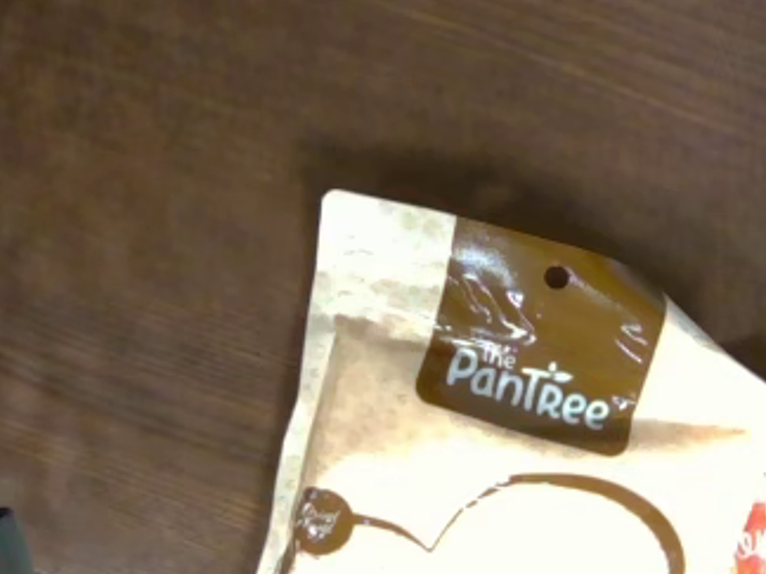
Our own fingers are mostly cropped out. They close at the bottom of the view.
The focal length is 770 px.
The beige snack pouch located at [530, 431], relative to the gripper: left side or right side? right
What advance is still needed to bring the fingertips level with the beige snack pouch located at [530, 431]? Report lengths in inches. 5.0
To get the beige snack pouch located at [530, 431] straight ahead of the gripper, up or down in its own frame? down
